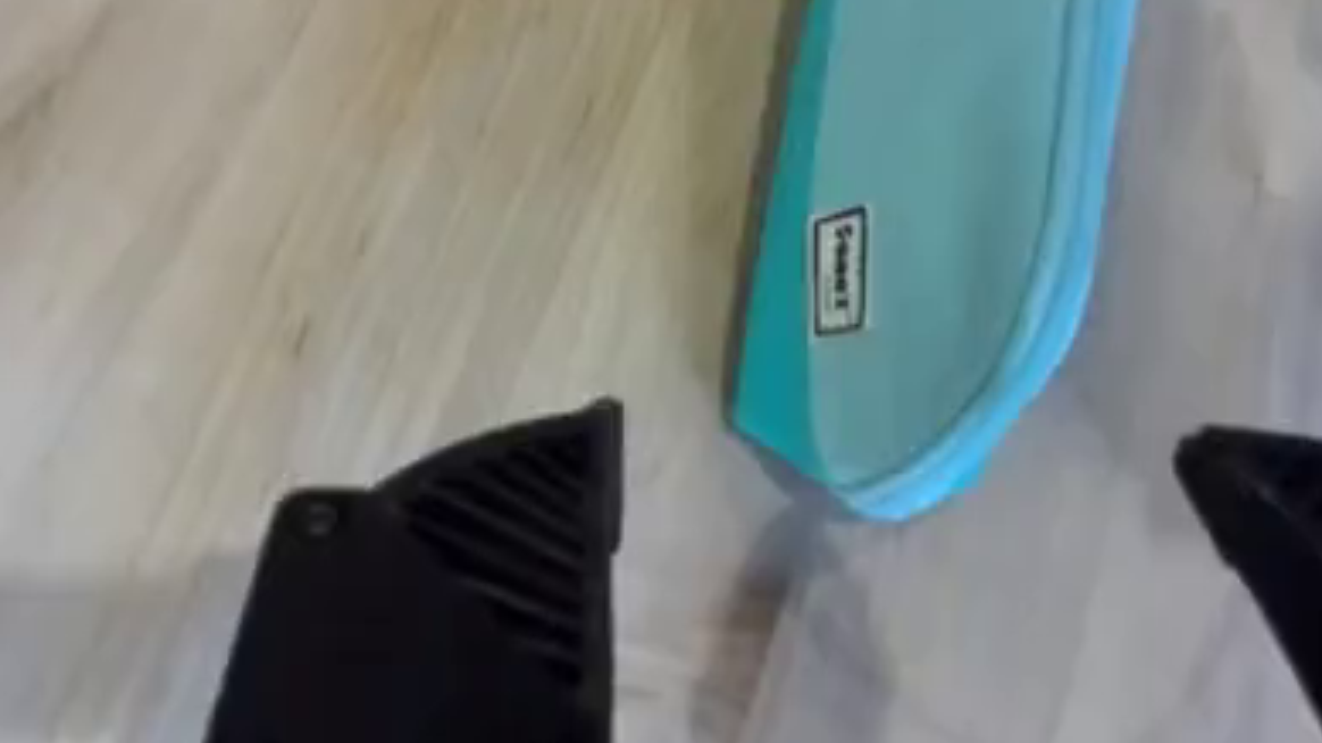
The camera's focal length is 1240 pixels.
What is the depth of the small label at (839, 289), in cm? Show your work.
Physical size: about 3.1 cm
Edge pixels: (839, 213), (839, 332)
Apparent size = 332 - 213 = 119 px
Depth = focal length * physical size / apparent size = 1240 * 3.1 / 119 = 32.3 cm
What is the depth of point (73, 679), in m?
0.278
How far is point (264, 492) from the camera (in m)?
0.302
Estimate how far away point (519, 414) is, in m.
0.328
